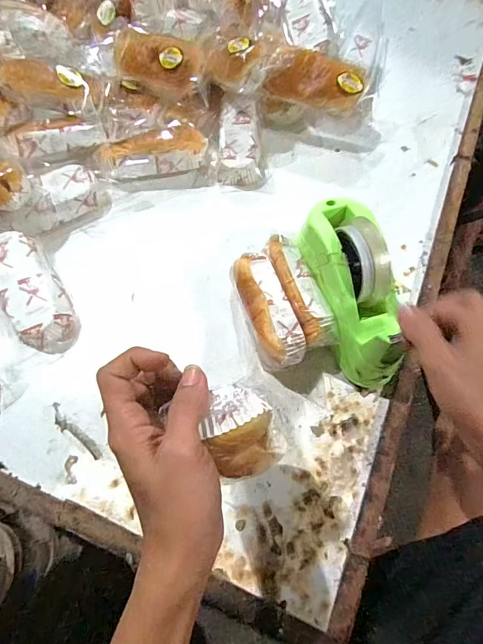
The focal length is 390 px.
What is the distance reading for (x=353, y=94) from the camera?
1.770 ft

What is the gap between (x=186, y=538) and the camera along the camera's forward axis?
20.9 centimetres

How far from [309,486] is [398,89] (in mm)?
637

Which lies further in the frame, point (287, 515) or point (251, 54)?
point (251, 54)

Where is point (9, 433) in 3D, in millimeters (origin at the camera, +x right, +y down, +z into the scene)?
(-254, 122, 423)

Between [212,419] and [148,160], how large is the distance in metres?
0.405

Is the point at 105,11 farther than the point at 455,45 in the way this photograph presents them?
No

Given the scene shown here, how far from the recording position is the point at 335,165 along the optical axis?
1.932 feet

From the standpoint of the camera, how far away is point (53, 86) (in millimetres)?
501

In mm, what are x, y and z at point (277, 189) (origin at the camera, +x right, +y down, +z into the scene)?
(52, -193, 565)

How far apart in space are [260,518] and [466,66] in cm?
79.5

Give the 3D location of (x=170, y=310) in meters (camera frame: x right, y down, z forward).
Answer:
(-0.090, -0.015, 0.487)

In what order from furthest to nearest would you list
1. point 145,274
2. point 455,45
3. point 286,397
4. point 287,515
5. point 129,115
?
point 455,45, point 129,115, point 145,274, point 286,397, point 287,515

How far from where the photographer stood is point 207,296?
497 millimetres

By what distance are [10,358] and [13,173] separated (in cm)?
21.8

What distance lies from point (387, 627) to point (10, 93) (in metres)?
0.782

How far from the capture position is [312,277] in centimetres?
43.9

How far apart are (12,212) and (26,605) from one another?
43.2cm

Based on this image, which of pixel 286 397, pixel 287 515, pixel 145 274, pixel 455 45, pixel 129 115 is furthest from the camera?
pixel 455 45

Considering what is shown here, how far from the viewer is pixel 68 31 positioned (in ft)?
2.084

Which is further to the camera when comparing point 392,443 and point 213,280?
point 213,280

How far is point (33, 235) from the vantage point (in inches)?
19.76

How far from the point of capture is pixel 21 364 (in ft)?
1.469
